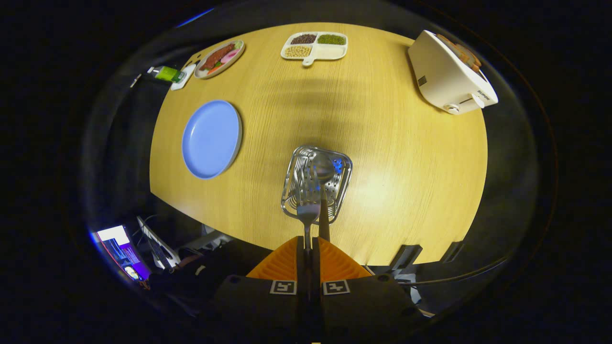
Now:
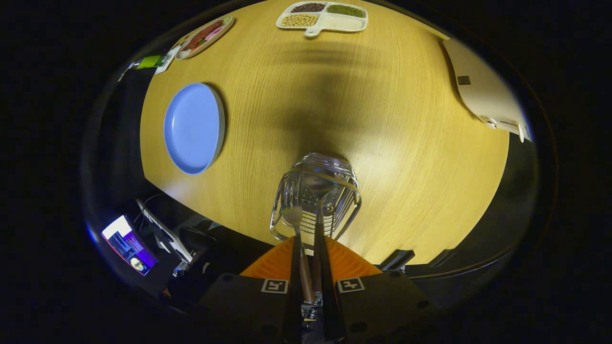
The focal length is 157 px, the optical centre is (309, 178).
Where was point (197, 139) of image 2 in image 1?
[214, 149]
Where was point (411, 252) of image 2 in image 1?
[417, 247]
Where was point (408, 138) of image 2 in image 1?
[386, 136]
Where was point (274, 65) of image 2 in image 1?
[281, 90]
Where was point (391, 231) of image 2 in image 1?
[392, 223]
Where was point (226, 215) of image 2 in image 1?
[233, 220]
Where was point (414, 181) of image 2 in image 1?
[400, 170]
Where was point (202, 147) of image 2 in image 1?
[217, 155]
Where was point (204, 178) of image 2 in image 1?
[216, 184]
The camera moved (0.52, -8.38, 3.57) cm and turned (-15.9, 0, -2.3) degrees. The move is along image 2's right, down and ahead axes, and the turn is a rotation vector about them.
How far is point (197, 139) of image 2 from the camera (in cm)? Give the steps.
Match in image 1: (214, 149)
Lens distortion: too large to triangulate
Depth ≈ 25.3 cm
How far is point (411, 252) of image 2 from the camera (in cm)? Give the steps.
Match in image 1: (417, 247)
Lens distortion: too large to triangulate
Depth ≈ 26.5 cm
